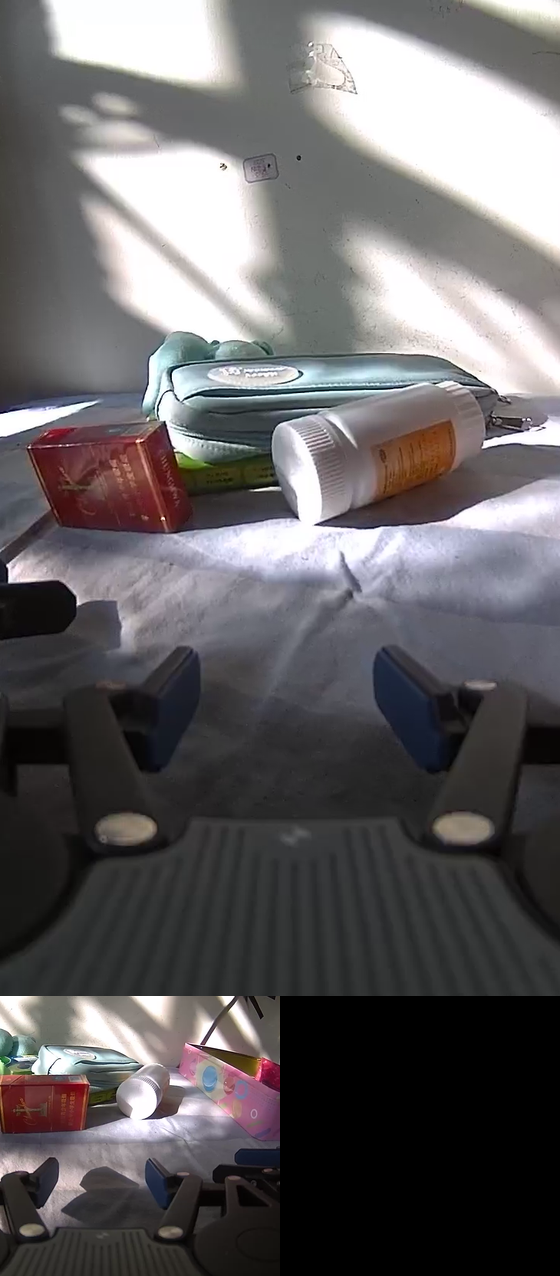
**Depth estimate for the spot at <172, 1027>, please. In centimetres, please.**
Depth: 50.3 centimeters.

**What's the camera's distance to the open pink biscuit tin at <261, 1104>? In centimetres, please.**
About 28.8 centimeters from the camera.

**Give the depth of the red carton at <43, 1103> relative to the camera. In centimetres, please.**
It's roughly 20.6 centimeters from the lens.

